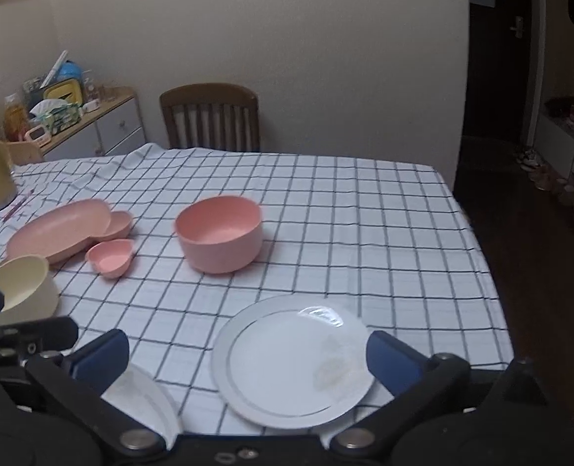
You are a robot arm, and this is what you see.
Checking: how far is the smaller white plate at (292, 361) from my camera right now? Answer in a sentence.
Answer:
It's about 33.8 cm away.
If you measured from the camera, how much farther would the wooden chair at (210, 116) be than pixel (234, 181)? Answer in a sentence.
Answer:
The wooden chair at (210, 116) is 70.6 cm farther back.
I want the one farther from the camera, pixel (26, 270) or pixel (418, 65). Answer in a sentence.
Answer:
That would be pixel (418, 65).
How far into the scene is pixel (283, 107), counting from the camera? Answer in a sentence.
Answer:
Its depth is about 134.5 cm.
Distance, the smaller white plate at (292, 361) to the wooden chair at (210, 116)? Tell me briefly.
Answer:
Around 122.3 cm.
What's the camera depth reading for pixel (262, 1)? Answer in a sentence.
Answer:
I'd estimate 111.4 cm.
